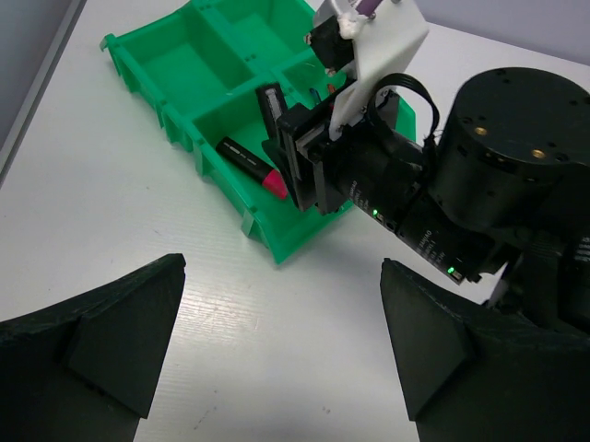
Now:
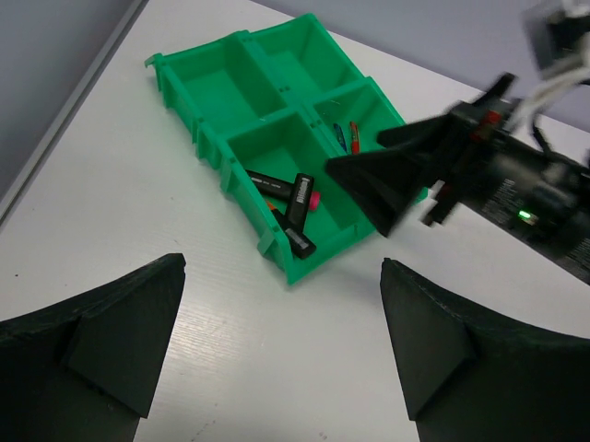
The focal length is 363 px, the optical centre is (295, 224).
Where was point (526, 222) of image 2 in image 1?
moved
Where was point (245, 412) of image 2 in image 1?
[245, 395]
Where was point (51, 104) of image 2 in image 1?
[8, 102]
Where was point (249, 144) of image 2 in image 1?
[219, 121]
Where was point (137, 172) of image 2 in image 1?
[108, 165]
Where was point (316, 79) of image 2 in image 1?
[287, 42]
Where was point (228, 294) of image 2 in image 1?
[216, 280]
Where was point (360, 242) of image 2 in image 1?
[349, 211]
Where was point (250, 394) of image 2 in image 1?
[248, 377]
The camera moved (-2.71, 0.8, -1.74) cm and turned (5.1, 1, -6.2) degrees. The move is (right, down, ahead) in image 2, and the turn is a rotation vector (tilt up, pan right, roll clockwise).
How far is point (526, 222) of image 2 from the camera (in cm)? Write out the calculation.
Match in image 1: it moved, so can't triangulate
Depth by eye ≈ 23.2 cm
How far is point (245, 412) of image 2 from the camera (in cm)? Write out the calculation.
Match in image 1: (245, 395)
Lens distortion: small
Without the rotation = (245, 395) rotated by (-5.1, -1, 6.2) degrees = (215, 430)
Shift in x = 215 − 245 = -30 px
Pixels from centre = 215 − 295 = -80 px
Depth = (focal length × move right − pixels from centre × move ahead) / shift = (363 × (-2.71) − (-80) × (-1.74)) / (-30) = (-983.73 − 139.2) / (-30) = -1122.93 / (-30) = 37.4 cm
